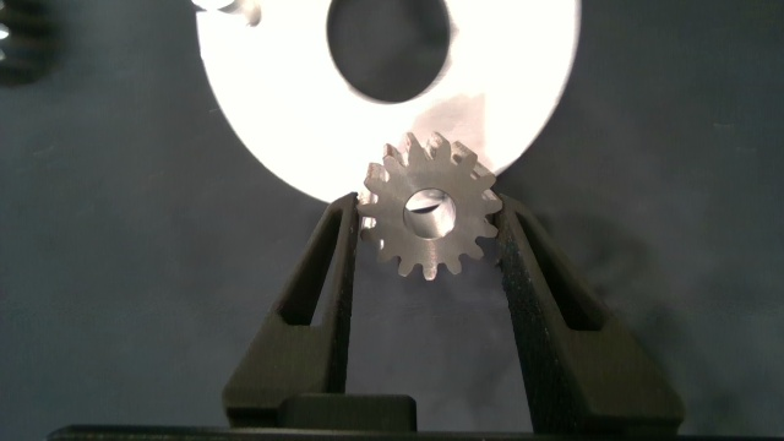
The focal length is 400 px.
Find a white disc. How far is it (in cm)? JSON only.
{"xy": [314, 129], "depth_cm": 15.5}
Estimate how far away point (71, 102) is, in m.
0.160
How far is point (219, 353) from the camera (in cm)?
19.5
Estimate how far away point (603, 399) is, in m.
0.064
